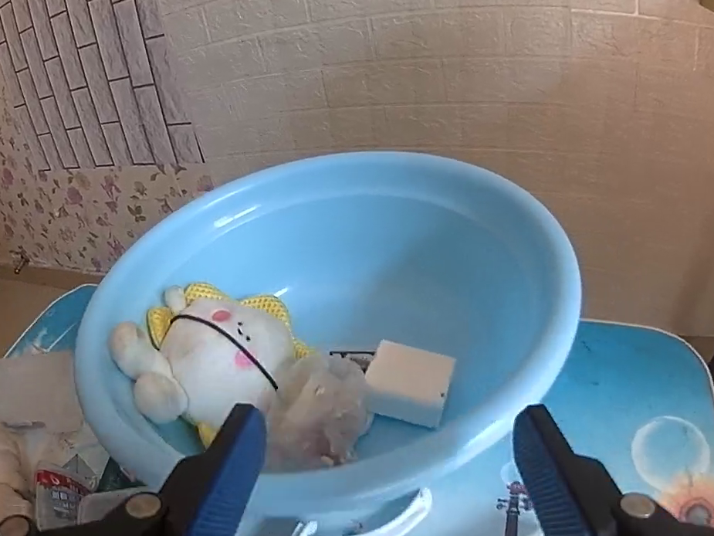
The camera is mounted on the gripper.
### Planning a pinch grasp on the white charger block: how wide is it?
4.3 centimetres

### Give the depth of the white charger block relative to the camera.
24.3 centimetres

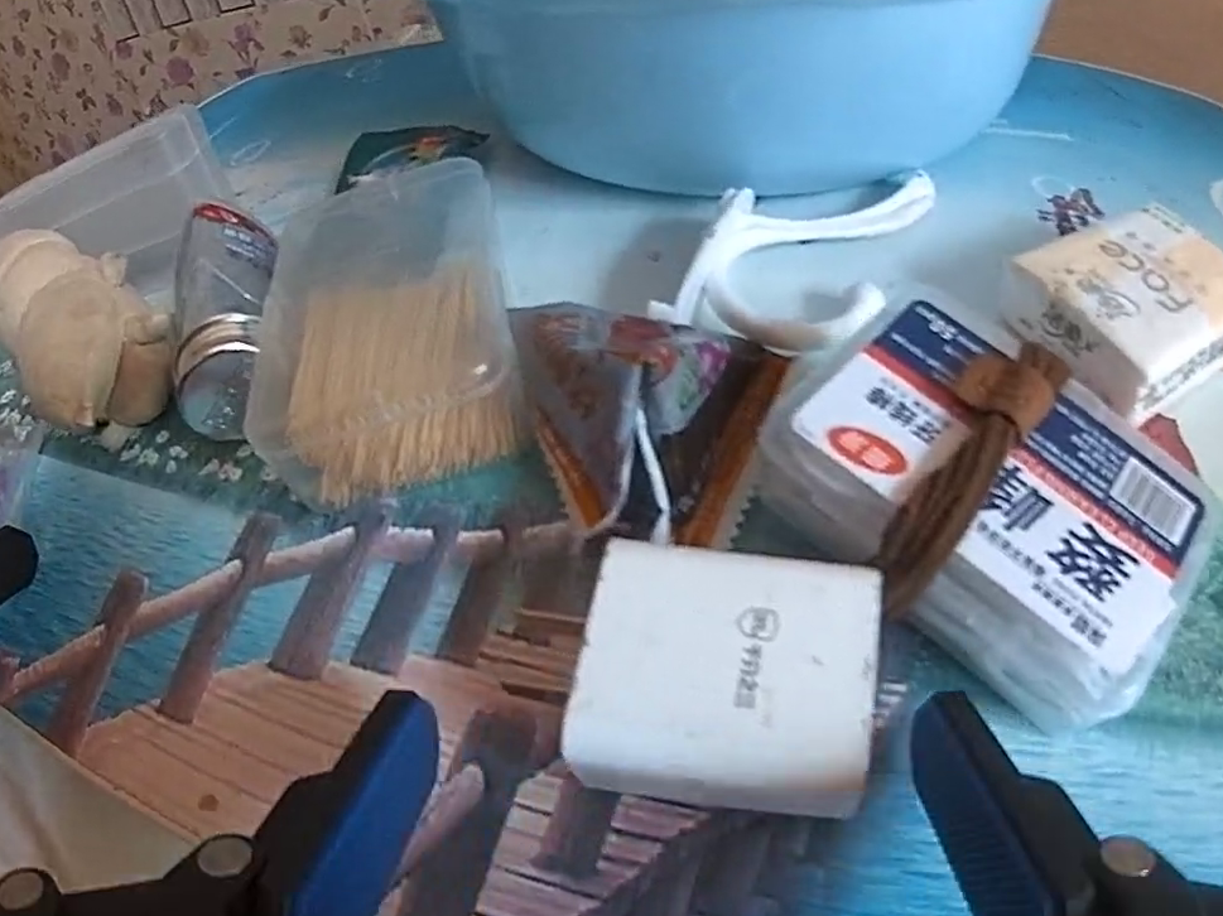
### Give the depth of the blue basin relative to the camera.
14.2 centimetres

